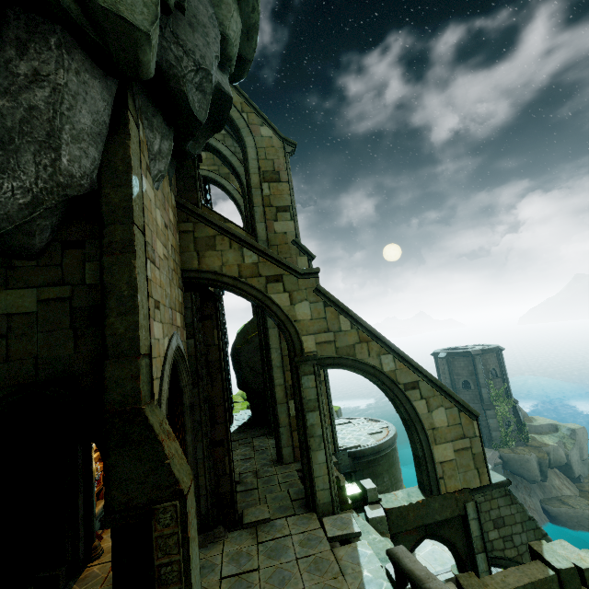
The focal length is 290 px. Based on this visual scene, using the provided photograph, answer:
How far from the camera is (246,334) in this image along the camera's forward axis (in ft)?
69.2

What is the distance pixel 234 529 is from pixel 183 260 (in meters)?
8.17

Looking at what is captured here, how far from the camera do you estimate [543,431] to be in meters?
32.9

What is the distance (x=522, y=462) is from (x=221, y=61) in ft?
122

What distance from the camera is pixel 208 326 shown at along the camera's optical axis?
31.3 ft

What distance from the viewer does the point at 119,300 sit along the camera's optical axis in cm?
520

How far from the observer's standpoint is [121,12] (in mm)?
4914

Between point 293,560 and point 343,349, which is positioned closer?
point 293,560

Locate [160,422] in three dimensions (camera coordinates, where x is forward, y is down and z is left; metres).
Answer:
(5.26, 2.29, 2.39)

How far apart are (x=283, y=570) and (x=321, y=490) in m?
2.40

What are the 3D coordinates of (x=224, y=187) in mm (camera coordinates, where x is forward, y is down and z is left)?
(23734, -8641, 5674)

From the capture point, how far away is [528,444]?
1168 inches

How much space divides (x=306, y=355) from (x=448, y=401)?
5298mm

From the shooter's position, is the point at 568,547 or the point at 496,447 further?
the point at 496,447

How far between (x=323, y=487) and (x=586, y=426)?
82708 millimetres

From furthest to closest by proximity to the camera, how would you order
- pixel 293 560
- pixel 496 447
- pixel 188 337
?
pixel 496 447, pixel 188 337, pixel 293 560

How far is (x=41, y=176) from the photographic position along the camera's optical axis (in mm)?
4727

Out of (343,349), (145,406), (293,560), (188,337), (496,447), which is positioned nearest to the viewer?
(145,406)

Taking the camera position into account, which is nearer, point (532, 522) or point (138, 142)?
point (138, 142)

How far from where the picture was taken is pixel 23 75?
15.1 feet

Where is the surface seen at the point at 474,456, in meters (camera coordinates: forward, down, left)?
(10.05, 5.51, -6.14)

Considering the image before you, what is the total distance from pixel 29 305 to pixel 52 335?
66cm

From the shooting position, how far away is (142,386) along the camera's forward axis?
5.07 m
